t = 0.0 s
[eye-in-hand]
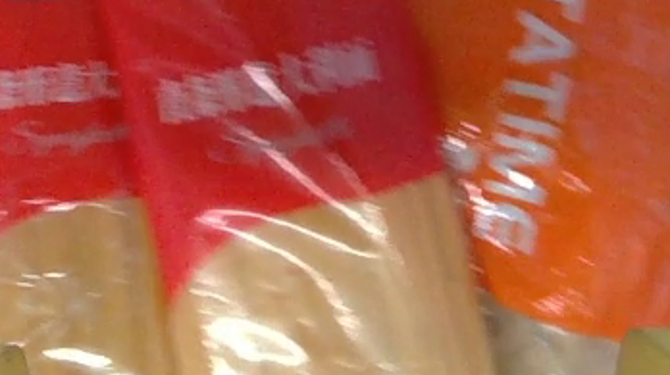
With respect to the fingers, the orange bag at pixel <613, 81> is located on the right.
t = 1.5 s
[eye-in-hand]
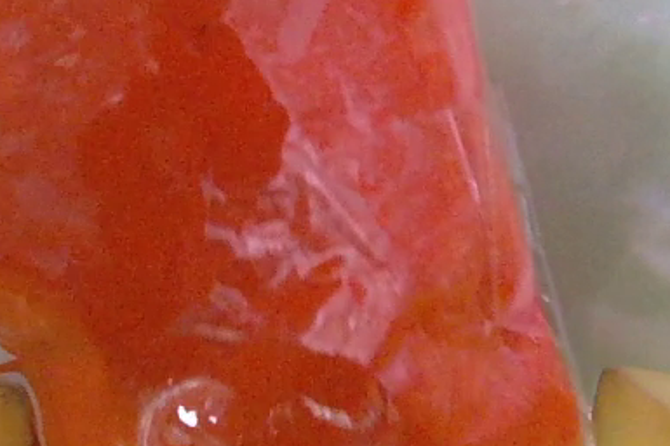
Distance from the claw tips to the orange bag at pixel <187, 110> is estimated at 4.9 cm.
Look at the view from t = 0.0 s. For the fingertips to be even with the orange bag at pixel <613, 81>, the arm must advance 12.4 cm.
